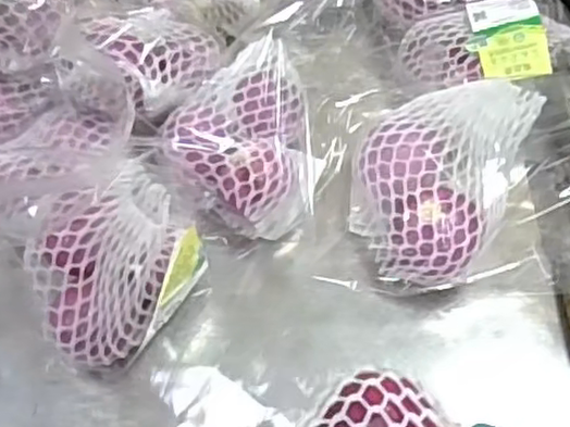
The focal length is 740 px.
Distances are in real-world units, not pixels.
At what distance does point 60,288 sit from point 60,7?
27.3 centimetres

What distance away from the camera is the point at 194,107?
0.663m

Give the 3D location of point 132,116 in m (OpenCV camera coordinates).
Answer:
(-0.132, -0.083, 0.648)

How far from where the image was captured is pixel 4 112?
27.00 inches

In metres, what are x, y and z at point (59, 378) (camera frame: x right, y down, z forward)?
(-0.186, 0.136, 0.607)

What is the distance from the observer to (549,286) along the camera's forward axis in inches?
25.25

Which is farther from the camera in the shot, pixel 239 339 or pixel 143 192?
pixel 239 339

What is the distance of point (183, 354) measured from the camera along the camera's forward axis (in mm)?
634

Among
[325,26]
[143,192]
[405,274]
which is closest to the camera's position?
[143,192]

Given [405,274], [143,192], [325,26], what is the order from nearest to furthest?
[143,192]
[405,274]
[325,26]

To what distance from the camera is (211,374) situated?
56.0 cm

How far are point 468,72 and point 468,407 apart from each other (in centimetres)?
30.3

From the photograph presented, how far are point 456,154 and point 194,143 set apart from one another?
0.225m

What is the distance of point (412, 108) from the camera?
645 millimetres

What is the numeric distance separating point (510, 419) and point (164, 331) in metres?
0.294

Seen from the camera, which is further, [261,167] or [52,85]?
[52,85]

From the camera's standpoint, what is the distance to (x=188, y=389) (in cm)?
55.8

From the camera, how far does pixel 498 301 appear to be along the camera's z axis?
64.1 centimetres

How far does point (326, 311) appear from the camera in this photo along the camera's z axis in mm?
641

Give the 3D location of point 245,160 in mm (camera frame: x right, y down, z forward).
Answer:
(-34, -46, 644)

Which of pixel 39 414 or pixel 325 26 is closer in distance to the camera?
pixel 39 414

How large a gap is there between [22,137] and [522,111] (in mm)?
428

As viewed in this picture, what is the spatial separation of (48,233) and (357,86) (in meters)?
0.337
